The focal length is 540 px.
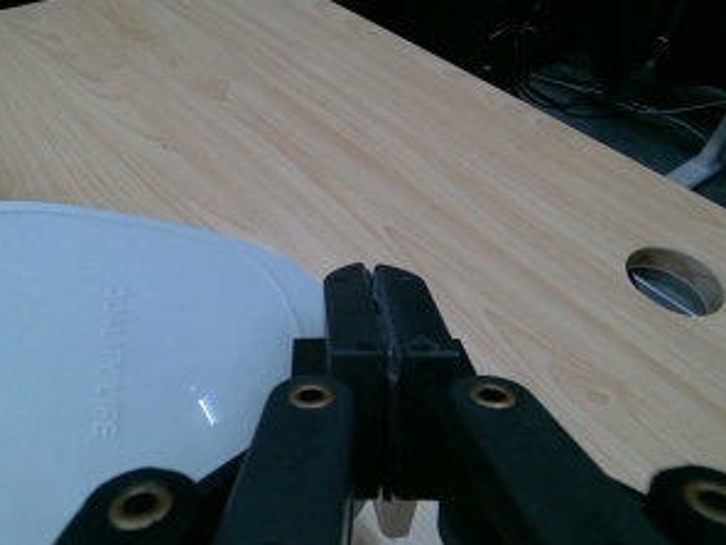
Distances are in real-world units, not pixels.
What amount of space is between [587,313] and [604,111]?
1.708 meters

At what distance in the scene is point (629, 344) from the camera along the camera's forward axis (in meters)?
0.264

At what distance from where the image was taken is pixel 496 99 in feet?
1.352

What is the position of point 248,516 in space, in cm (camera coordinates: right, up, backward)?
(-1.1, -2.3, -5.0)

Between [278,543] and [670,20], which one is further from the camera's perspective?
[670,20]

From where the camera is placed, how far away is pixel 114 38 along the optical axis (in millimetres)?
432

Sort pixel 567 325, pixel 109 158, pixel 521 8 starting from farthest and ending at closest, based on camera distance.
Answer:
pixel 521 8 → pixel 109 158 → pixel 567 325

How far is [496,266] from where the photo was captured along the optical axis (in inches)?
11.47

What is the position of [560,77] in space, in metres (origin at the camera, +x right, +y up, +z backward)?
(0.677, 0.673, -1.884)

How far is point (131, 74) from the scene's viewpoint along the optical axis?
1.294 ft

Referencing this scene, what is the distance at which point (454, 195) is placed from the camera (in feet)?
1.084

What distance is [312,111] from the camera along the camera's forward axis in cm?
38.0

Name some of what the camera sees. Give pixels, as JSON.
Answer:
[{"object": "white lid", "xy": [55, 374]}]

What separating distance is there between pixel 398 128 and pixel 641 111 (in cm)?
169.1

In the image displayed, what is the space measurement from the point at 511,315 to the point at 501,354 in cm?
2.5

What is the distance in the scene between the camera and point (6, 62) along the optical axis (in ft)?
1.293

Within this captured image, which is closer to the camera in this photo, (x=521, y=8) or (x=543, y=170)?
(x=543, y=170)

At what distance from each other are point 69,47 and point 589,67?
6.264ft
